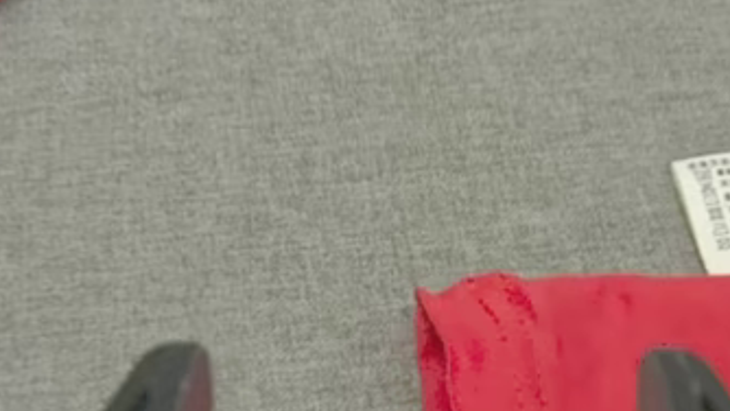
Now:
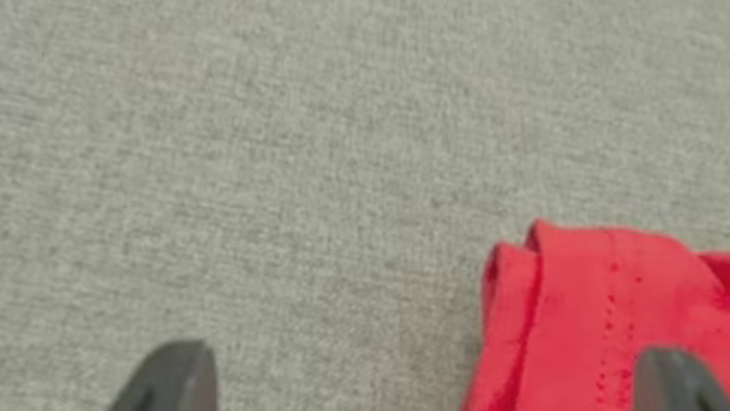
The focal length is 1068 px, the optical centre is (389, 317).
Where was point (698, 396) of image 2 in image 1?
on the gripper
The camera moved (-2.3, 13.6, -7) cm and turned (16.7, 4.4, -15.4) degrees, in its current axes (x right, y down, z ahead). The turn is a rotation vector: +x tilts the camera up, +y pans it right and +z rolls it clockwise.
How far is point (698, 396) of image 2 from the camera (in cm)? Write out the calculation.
Same point in image 1: it moves with the camera, so can't triangulate
Depth ≈ 9.6 cm
